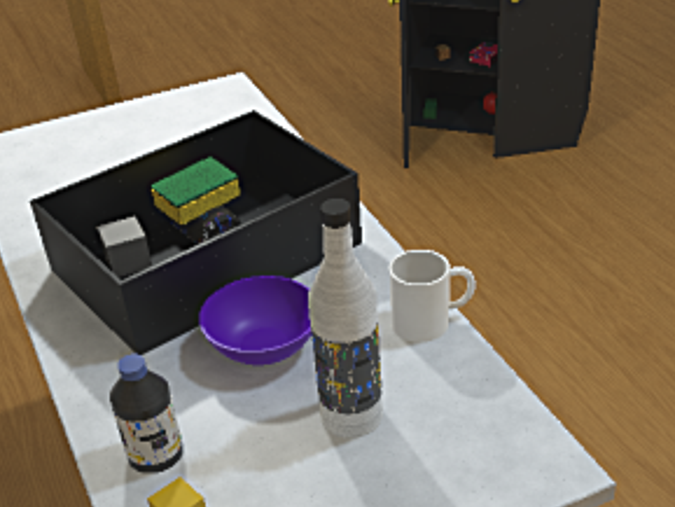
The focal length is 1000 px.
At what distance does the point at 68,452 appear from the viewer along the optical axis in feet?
6.89

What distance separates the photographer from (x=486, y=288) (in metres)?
2.46

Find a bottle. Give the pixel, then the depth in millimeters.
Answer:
(145, 417), 1105 millimeters

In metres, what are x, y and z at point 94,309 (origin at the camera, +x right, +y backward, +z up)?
(-0.337, -1.403, -0.079)

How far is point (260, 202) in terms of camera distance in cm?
161.1

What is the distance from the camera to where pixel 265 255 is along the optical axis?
4.571 ft

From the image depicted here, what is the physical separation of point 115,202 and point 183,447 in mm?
472

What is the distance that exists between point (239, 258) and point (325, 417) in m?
0.29

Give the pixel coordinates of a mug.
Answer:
[426, 302]

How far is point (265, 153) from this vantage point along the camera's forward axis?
1.63 meters

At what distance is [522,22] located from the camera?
2.72m

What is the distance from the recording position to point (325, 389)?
3.771 ft

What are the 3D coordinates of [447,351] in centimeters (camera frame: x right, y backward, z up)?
(14.2, -129.7, -12.8)

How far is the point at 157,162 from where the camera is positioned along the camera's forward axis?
153.3 cm

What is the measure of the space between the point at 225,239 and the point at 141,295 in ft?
0.44

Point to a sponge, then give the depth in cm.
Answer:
(195, 190), 146.1 cm
